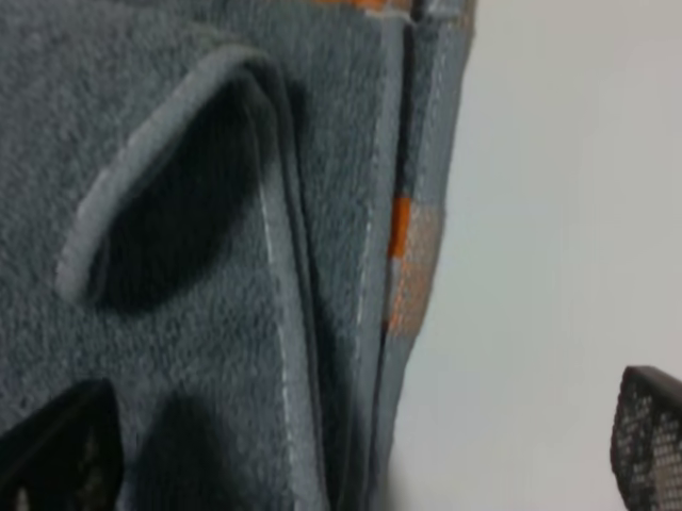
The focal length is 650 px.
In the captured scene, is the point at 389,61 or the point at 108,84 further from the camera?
the point at 389,61

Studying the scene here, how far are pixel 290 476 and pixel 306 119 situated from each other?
0.08 metres

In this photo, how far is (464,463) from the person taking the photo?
0.15m

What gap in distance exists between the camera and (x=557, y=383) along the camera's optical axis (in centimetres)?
14.8

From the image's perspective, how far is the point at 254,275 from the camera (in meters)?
0.14

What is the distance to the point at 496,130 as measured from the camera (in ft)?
0.50

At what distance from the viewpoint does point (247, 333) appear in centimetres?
13.5

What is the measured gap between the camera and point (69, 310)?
0.439 ft

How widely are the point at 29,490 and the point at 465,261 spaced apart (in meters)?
0.10

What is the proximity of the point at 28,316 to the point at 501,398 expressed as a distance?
0.338 ft

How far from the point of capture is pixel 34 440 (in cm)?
8.6

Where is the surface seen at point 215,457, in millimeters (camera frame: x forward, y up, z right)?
(134, -41, -26)

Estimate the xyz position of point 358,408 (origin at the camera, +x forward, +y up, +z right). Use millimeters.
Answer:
(143, -34, 3)

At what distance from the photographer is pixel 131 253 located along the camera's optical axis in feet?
0.44

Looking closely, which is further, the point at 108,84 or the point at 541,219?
the point at 541,219

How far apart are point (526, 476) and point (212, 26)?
0.403 ft

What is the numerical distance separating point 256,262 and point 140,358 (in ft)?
0.10

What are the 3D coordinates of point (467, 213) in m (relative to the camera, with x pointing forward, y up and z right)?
(0.151, 0.010, 0.029)

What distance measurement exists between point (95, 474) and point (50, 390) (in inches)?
1.64

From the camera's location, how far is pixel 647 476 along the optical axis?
0.334ft

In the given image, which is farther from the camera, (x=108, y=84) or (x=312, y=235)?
(x=312, y=235)
